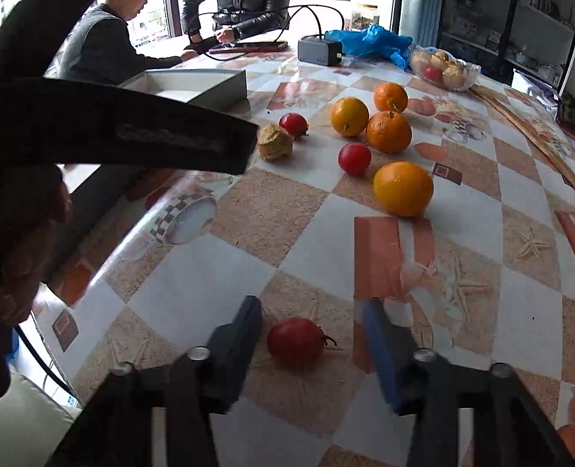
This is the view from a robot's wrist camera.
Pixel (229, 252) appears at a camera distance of 0.15 metres.
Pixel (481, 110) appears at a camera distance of 0.28 metres.
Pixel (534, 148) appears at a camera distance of 0.22 metres.
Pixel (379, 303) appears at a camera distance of 0.11 metres.
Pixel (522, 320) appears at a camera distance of 0.11 metres.
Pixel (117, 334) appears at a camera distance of 0.12 metres.
